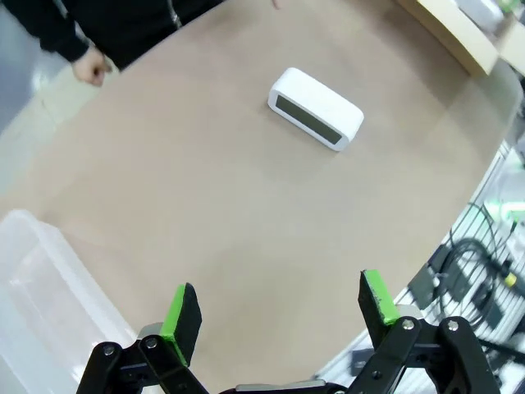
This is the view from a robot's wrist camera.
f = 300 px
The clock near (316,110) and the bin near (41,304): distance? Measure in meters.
0.545

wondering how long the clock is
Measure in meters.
0.132

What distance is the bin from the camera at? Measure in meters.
0.389

